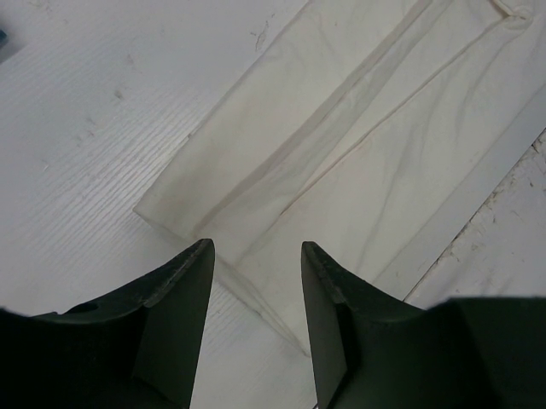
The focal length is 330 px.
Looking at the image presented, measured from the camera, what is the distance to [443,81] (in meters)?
0.342

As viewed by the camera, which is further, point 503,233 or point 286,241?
point 503,233

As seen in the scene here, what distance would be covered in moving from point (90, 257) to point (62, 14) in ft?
0.618

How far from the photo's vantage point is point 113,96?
0.862ft

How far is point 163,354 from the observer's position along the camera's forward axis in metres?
0.083

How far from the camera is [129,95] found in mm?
266

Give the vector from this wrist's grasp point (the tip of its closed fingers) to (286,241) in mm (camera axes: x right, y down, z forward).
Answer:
(21, 12, 161)

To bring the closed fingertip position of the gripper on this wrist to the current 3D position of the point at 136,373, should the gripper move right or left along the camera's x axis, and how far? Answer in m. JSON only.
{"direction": "left", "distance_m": 0.021}

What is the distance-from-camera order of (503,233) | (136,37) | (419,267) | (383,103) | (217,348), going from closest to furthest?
1. (136,37)
2. (217,348)
3. (383,103)
4. (419,267)
5. (503,233)

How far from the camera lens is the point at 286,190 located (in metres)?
0.307

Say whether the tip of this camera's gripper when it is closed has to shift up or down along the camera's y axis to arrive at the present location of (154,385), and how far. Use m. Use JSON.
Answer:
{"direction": "down", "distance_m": 0.024}

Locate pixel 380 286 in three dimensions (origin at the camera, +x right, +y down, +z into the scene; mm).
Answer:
(115, 79, 341)

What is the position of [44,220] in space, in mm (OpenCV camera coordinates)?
(-174, 8, 256)

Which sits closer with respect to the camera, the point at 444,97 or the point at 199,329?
the point at 199,329

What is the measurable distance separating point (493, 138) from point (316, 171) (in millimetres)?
216

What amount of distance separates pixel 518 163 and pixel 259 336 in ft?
1.142

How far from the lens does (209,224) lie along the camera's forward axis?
290mm

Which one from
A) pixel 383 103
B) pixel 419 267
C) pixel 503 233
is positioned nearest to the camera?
pixel 383 103

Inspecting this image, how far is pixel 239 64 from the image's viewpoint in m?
0.287

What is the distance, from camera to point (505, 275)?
1.264 feet

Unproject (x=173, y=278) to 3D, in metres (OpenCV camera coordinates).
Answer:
(-0.028, 0.020, 0.098)

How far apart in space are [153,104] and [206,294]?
19.3cm

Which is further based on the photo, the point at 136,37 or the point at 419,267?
the point at 419,267

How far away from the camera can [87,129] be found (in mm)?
259

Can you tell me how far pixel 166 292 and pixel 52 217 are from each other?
22.3 cm

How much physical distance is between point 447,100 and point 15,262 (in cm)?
42.1

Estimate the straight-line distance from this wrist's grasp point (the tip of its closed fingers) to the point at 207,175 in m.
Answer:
0.152
